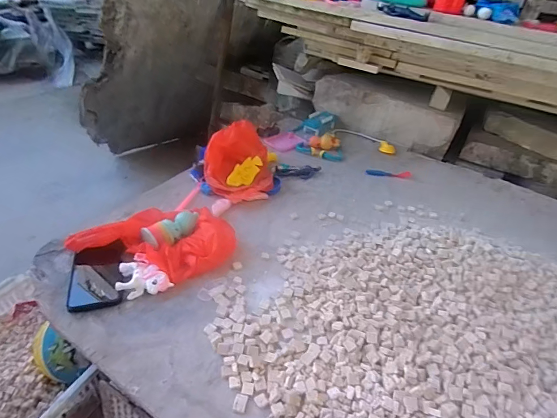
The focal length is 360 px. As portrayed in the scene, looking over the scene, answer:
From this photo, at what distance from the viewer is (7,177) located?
166.4 cm

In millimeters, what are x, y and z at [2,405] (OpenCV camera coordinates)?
(-609, 434, 798)

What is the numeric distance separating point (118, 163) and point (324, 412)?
175.1 centimetres

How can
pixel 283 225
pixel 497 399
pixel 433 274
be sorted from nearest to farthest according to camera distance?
pixel 497 399 → pixel 433 274 → pixel 283 225

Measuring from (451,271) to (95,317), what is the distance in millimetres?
607

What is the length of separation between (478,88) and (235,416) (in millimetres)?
1021

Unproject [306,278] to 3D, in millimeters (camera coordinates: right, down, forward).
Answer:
(50, 126, 649)

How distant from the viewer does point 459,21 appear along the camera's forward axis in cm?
78.2

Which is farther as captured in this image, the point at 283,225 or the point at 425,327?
the point at 283,225

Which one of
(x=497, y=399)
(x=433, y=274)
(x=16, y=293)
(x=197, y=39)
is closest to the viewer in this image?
(x=497, y=399)

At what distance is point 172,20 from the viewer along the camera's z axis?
121.8 cm

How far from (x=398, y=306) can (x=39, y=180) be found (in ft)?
5.80

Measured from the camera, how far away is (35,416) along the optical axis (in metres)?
0.82

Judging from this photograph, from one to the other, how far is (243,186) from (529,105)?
0.81 metres

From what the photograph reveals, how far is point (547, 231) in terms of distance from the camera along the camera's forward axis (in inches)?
32.80

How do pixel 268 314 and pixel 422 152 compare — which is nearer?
pixel 268 314

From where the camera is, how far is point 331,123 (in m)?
1.20

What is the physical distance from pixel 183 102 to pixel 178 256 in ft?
4.23

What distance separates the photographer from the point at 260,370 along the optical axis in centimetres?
50.5

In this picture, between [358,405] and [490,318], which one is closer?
[358,405]

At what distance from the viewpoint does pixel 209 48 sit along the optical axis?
5.077ft

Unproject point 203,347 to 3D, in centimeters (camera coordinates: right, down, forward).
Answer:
(-11.1, 20.6, 53.7)

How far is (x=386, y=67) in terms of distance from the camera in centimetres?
109.7
